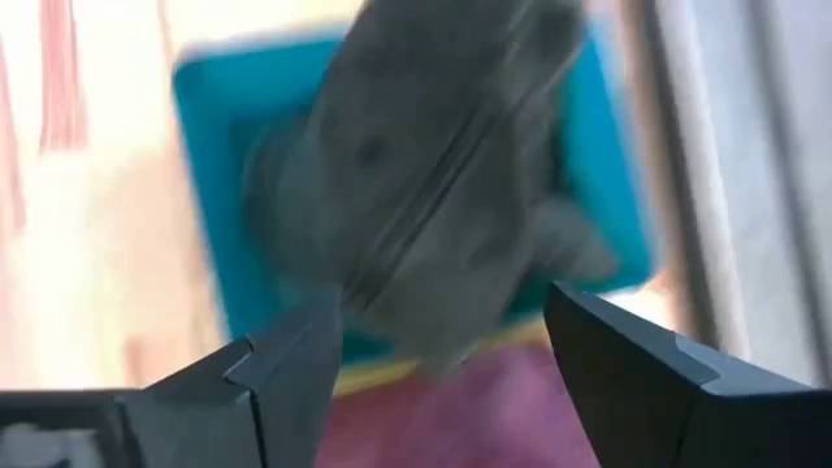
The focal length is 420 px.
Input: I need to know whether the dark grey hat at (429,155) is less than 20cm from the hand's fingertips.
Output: yes
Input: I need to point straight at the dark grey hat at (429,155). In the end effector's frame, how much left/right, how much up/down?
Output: 0.4cm to the left; 2.3cm up
